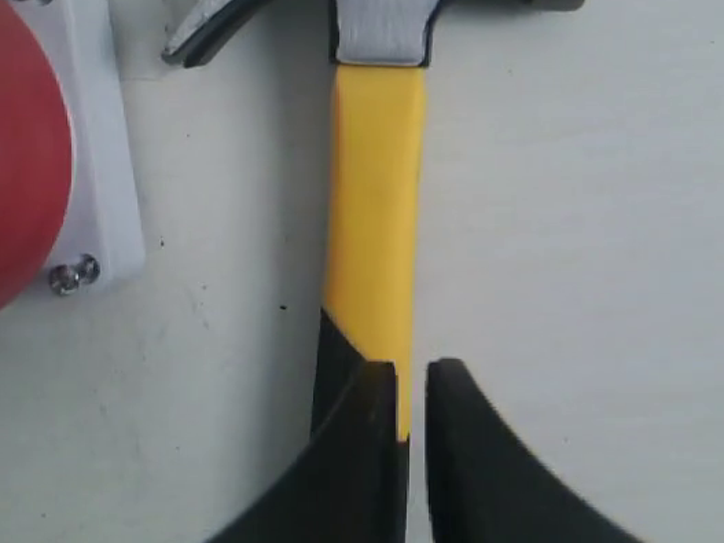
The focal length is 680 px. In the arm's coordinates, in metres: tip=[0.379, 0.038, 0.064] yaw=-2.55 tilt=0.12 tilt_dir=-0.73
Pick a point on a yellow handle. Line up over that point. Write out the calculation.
Yellow handle: pixel (375, 194)
Where the gripper would land: (414, 288)
Gap right in the picture ≈ -0.011 m
Gap up in the picture ≈ 0.025 m
Picture right, in the arm's axes = (cos(yaw), sin(yaw)) = (cos(-2.55), sin(-2.55)) = (-0.830, -0.558)
Picture up, in the arm's axes = (-sin(yaw), cos(yaw)) = (0.558, -0.830)
Move = gap right × picture right + gap up × picture up = -0.011 × (-0.830, -0.558) + 0.025 × (0.558, -0.830) = (0.023, -0.015) m
Target = tip + move = (0.379, 0.038) + (0.023, -0.015) = (0.402, 0.023) m
Length of the move = √(0.023² + (-0.015)²) = 0.027 m
Lined up already (within 0.02 m)? 0.027 ≥ 0.02, so no
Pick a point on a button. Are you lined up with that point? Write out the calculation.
Button: pixel (8, 167)
Where the gripper would land: (414, 288)
Gap right in the picture ≈ -0.088 m
Gap up in the picture ≈ 0.035 m
Picture right, in the arm's axes = (cos(yaw), sin(yaw)) = (cos(-2.55), sin(-2.55)) = (-0.830, -0.558)
Picture up, in the arm's axes = (-sin(yaw), cos(yaw)) = (0.558, -0.830)
Move = gap right × picture right + gap up × picture up = -0.088 × (-0.830, -0.558) + 0.035 × (0.558, -0.830) = (0.093, 0.020) m
Target = tip + move = (0.379, 0.038) + (0.093, 0.020) = (0.472, 0.058) m
Length of the move = √(0.093² + 0.020²) = 0.095 m
Lined up (within 0.02 m)? 0.095 ≥ 0.02, so no
